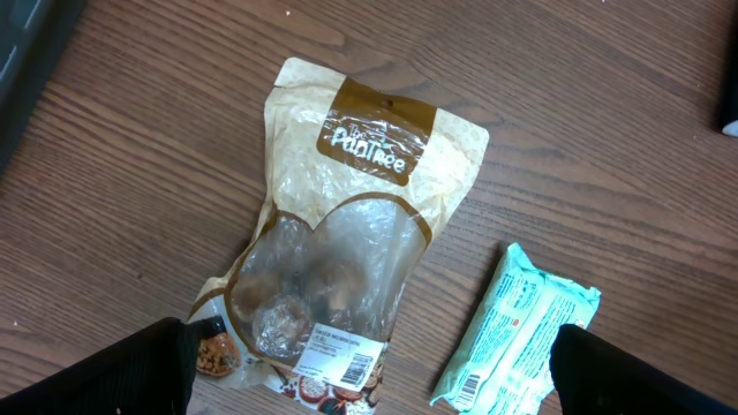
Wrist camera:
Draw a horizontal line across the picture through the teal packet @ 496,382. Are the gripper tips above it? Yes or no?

yes

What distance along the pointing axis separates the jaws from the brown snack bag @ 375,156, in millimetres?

172 millimetres

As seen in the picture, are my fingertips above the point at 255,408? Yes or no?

yes

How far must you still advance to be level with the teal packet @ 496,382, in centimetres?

11.2 centimetres

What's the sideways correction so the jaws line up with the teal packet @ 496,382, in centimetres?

right: 9.0 centimetres

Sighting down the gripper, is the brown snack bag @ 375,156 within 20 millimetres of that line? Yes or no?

yes

